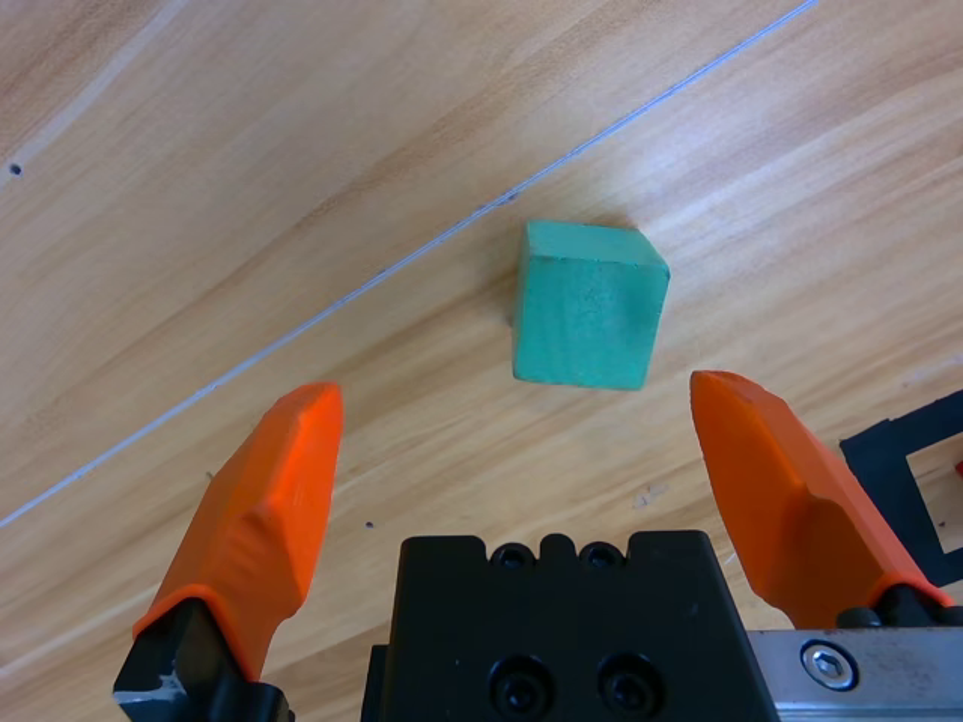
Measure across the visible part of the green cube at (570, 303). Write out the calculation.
Physical span: about 4.2 cm
Edges: (518, 299), (661, 312)
Span in the image = sqrt((661 - 518)^2 + (312 - 299)^2) = 144 px
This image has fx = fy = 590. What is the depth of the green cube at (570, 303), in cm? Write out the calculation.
Depth = focal length * physical span / span in the image = 590 * 4.2 / 144 = 17.2 cm
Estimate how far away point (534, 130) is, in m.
0.187
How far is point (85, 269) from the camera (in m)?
0.213
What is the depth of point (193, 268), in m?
0.211
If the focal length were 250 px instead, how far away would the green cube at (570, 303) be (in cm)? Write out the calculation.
Depth = focal length * physical span / span in the image = 250 * 4.2 / 144 = 7.3 cm
